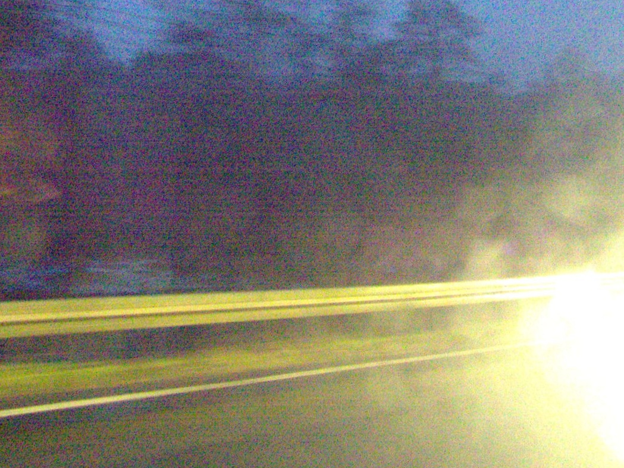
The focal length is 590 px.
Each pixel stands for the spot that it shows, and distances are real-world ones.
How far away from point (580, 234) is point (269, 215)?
3569cm

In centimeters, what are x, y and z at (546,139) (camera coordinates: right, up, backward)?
(1786, 693, -4482)

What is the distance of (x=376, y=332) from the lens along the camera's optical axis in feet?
139

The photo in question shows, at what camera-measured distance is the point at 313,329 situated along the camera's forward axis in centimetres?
3046

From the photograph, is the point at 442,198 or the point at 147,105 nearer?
the point at 147,105

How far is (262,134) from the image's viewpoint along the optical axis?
2384 cm

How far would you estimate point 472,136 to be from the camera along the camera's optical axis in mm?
45053

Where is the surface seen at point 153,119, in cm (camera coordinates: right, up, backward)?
(-700, 485, -2563)

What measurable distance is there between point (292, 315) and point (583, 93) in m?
43.8

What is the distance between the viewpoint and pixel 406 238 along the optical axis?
151ft

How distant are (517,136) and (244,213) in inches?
1185

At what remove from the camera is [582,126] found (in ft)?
139

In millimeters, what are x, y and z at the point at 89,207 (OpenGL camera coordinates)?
(-10599, 1184, -27652)

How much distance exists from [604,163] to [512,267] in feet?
127

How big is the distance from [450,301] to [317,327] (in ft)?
76.1

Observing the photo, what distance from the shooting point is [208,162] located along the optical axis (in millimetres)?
23067

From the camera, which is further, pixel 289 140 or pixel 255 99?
pixel 255 99

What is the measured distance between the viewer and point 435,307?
780 centimetres

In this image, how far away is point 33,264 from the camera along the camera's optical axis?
3307 centimetres

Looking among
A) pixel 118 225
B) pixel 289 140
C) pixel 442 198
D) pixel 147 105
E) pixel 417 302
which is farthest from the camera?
pixel 442 198

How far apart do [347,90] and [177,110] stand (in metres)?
8.18

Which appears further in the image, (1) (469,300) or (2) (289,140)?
(2) (289,140)

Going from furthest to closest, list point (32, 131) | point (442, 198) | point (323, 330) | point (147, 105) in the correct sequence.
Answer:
point (442, 198) > point (323, 330) > point (147, 105) > point (32, 131)
